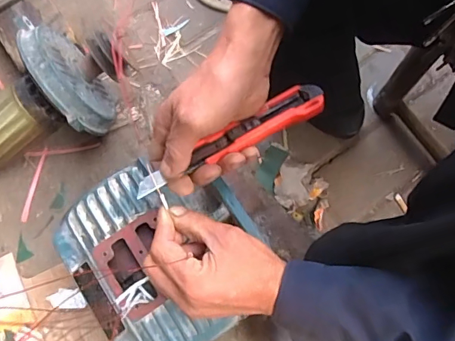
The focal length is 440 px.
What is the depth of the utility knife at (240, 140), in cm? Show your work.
Edges: (140, 182), (323, 94)
Actual span across the view ~ 18.6 cm
Span in pixels = sqrt((323 - 140)**2 + (182 - 94)**2) = 203 px
Depth = focal length * actual span / span in pixels = 440 * 18.6 / 203 = 40.3 cm
